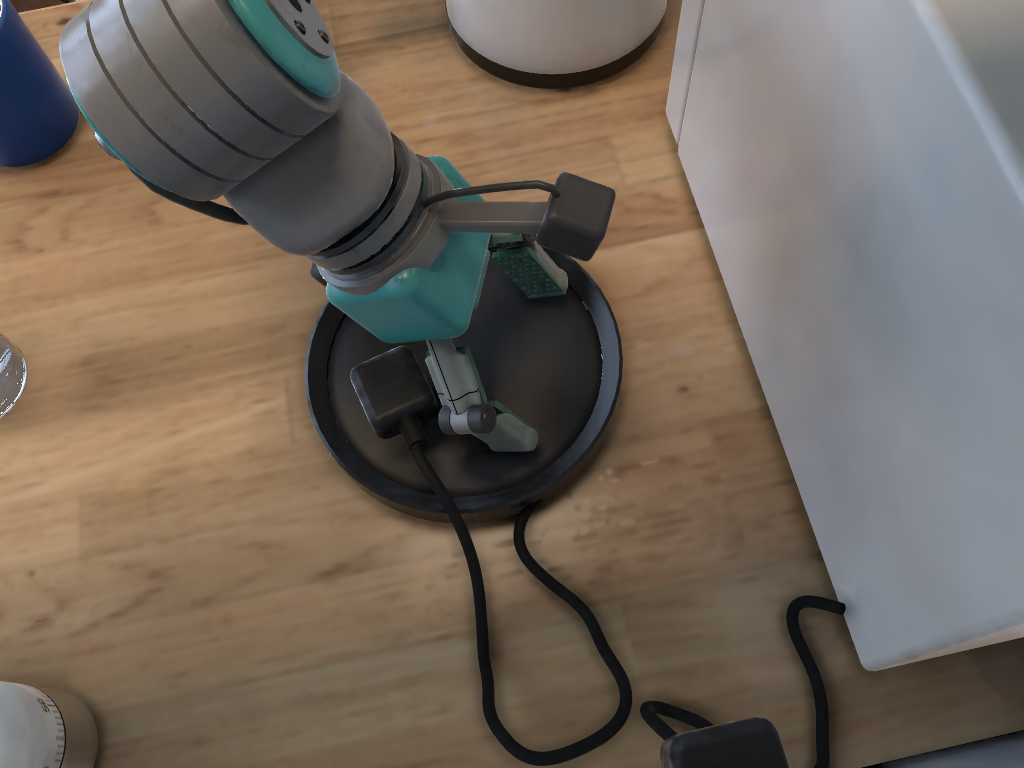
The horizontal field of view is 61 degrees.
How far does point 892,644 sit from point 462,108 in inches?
16.58

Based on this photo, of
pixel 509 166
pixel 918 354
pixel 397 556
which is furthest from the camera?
pixel 509 166

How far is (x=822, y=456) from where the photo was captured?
1.369 feet

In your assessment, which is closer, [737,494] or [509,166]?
[737,494]

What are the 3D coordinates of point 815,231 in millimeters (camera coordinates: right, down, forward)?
(128, -64, 370)

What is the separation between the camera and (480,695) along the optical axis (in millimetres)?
445

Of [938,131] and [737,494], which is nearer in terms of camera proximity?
[938,131]

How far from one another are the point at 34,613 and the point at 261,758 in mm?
152

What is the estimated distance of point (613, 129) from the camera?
583 millimetres

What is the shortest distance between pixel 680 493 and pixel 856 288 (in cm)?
17.4

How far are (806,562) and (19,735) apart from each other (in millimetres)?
388

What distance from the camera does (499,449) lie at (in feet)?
1.531

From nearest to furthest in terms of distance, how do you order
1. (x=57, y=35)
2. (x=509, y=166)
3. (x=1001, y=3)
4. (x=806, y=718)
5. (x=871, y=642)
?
(x=1001, y=3) → (x=871, y=642) → (x=806, y=718) → (x=509, y=166) → (x=57, y=35)

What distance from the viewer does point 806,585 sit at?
45.8cm

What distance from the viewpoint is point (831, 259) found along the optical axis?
1.182ft

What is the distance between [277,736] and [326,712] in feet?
0.087

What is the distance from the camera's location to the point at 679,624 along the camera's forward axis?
0.453 metres

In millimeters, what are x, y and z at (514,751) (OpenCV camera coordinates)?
(1, 168, 400)

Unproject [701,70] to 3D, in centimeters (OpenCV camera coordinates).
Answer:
(10.2, -16.9, 47.3)

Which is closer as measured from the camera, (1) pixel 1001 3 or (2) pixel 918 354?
(1) pixel 1001 3

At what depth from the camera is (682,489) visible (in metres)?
0.482

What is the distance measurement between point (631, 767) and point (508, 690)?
0.070 meters

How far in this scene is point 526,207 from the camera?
0.352 m
